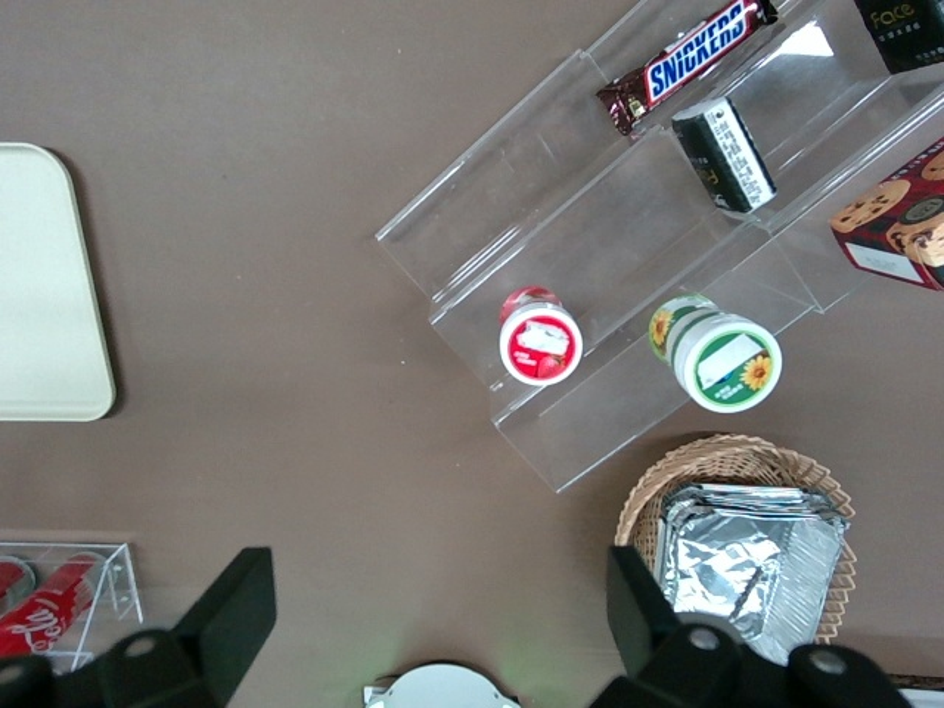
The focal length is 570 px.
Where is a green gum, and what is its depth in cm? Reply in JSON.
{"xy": [723, 356], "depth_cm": 31.3}
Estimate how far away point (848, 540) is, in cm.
61.4
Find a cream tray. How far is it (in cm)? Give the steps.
Location: (44, 282)
Edges: (58, 157), (58, 421)
Apparent size = 421 - 157 = 264 px
Physical size ≈ 26.3 cm
Distance from the camera = focal length · physical size / apparent size = 570 · 26.3 / 264 = 56.8 cm
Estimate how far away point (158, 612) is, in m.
0.66
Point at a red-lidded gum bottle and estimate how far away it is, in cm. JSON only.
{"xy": [542, 337], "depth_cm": 37.5}
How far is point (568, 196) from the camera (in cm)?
51.0
